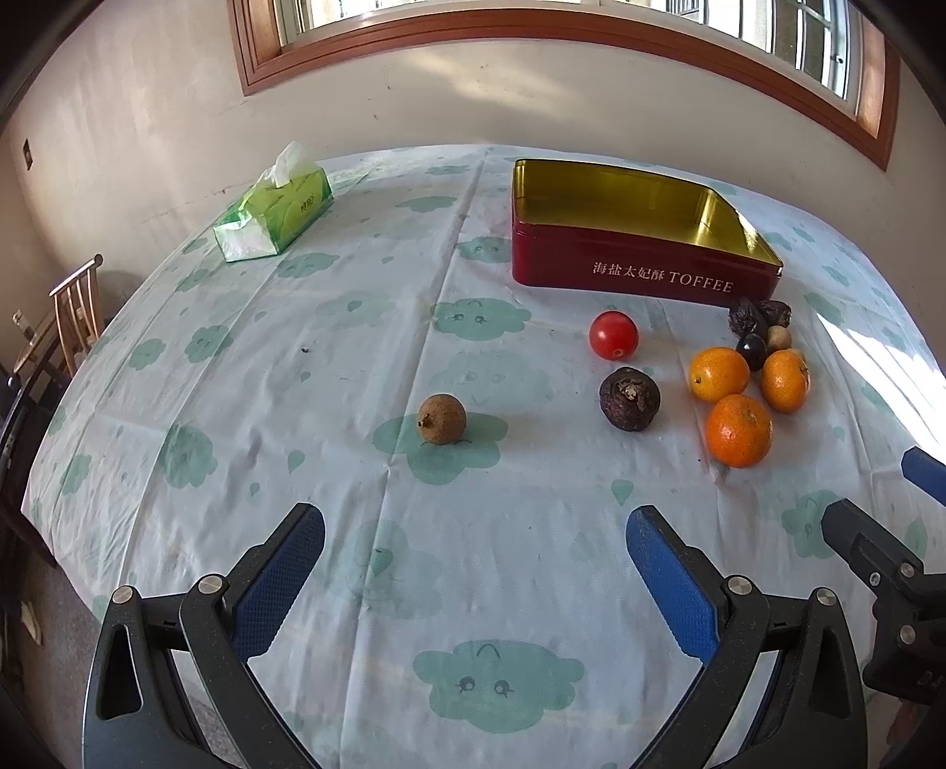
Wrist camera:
What's the minimum gripper opening that fits around the lone brown longan? Tell me briefly.
About 24 millimetres, judging by the image.

The green tissue pack near (x=274, y=212) and the empty red toffee tin near (x=645, y=270): distance? Tell me briefly.
roughly 360 millimetres

Order the empty red toffee tin and the green tissue pack by distance to the camera: which is closest? Tell me briefly.
Pretty sure it's the empty red toffee tin.

